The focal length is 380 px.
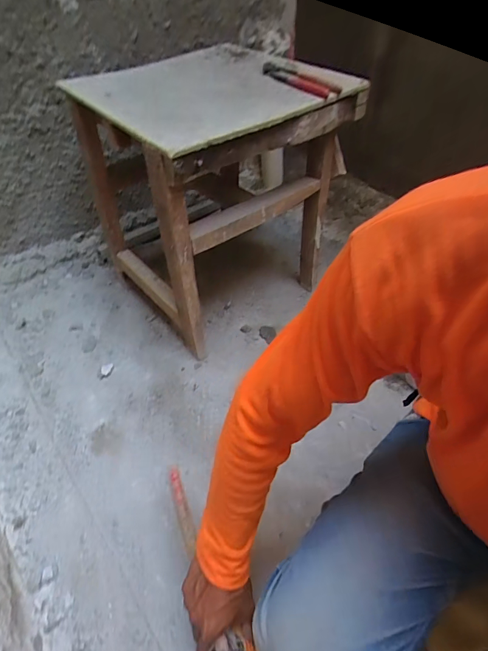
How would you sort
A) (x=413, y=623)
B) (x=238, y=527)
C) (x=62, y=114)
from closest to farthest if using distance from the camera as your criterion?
(x=413, y=623)
(x=238, y=527)
(x=62, y=114)

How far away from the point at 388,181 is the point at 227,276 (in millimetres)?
829

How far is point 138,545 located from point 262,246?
3.137 feet

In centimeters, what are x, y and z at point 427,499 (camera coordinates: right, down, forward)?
(20.2, 19.2, 42.1)

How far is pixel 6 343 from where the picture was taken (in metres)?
1.071

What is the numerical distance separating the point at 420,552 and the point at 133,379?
76.8cm

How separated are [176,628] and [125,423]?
423 millimetres

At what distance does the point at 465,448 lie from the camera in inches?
10.78

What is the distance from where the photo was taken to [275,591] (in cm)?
40.4

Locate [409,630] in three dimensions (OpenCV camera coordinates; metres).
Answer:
(0.160, 0.294, 0.368)

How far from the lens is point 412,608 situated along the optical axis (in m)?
0.373

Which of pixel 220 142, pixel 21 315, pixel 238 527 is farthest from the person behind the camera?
pixel 21 315

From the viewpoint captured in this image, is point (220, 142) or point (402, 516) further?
point (220, 142)

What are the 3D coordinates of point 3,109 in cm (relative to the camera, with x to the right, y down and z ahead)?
(-61.6, -55.2, 97.7)

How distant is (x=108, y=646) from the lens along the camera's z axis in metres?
0.583

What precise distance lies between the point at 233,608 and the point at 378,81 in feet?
4.285

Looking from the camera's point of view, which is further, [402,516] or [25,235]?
[25,235]

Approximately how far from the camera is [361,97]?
81.9 centimetres

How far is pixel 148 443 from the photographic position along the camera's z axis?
2.838ft

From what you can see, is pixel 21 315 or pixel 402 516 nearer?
pixel 402 516

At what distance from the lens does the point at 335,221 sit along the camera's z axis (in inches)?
57.41

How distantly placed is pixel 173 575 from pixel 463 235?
75.0 centimetres

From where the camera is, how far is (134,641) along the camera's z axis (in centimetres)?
59.4
